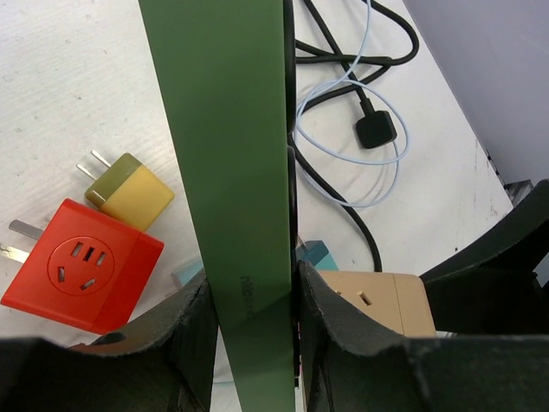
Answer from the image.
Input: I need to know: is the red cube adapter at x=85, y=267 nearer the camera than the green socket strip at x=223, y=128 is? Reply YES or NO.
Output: NO.
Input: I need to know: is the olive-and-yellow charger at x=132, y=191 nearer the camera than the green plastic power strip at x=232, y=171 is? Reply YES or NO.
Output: NO.
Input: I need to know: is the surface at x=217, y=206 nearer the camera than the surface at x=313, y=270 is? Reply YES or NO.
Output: YES.
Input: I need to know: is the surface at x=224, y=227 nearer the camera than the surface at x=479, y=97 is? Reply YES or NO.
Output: YES.
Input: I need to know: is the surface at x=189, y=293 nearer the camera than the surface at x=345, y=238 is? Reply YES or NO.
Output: YES.
